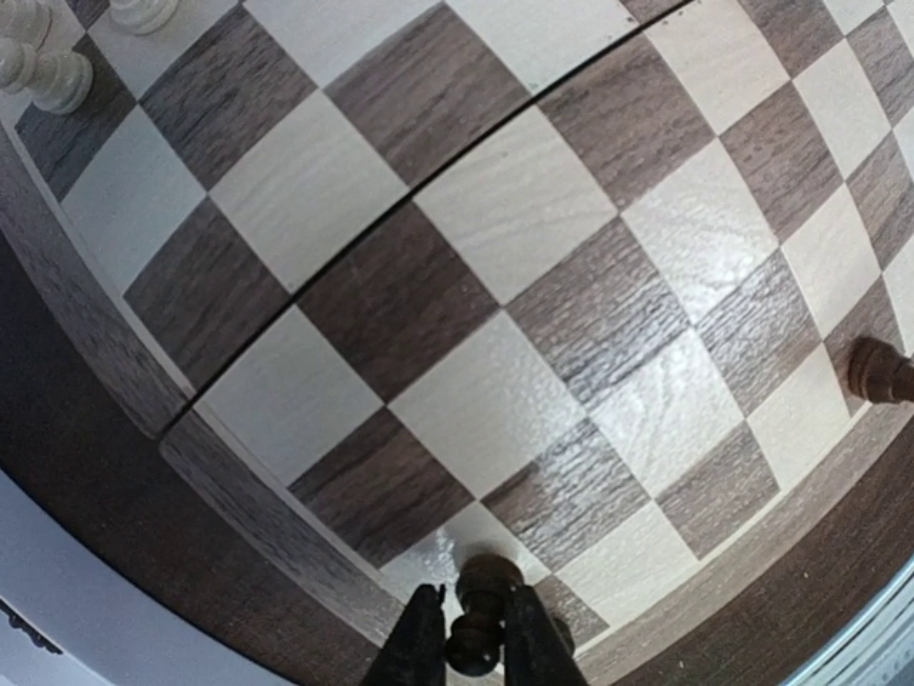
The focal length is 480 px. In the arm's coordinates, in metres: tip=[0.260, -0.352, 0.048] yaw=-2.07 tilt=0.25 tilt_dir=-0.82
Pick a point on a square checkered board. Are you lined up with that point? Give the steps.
Square checkered board: pixel (506, 303)
Spot straight below the gripper: (475, 606)
Error right in the picture ~ 0.007 m
Error up in the picture ~ 0.063 m
Picture right, in the arm's axes = (cos(yaw), sin(yaw)) = (cos(-2.07), sin(-2.07)) = (-0.479, -0.878)
Picture up, in the arm's axes = (-sin(yaw), cos(yaw)) = (0.878, -0.479)
Move = error right * picture right + error up * picture up = 0.007 * (-0.479, -0.878) + 0.063 * (0.878, -0.479) = (0.052, -0.036) m
New position = tip + move = (0.260, -0.352) + (0.052, -0.036) = (0.312, -0.388) m
Length of the move = sqrt(0.052**2 + (-0.036)**2) = 0.063 m
Lined up (within 0.02 m)? 0.063 >= 0.02, so no
